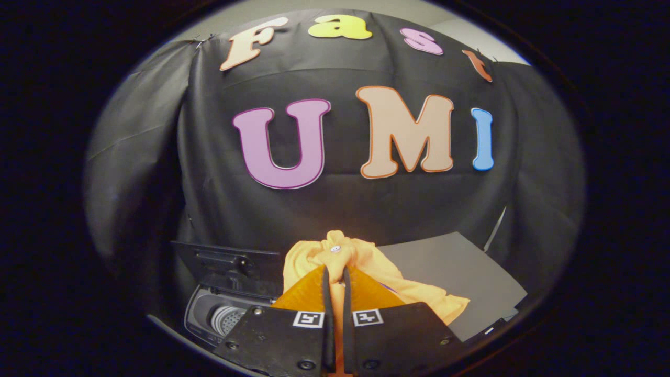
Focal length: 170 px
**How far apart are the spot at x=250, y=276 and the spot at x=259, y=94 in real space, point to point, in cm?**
58.7

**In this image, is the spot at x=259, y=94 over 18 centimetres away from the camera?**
yes

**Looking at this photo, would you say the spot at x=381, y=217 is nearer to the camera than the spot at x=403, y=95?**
no

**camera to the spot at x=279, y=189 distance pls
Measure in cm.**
52.3

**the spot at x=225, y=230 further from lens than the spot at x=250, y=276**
yes

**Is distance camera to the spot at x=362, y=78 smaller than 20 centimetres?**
no

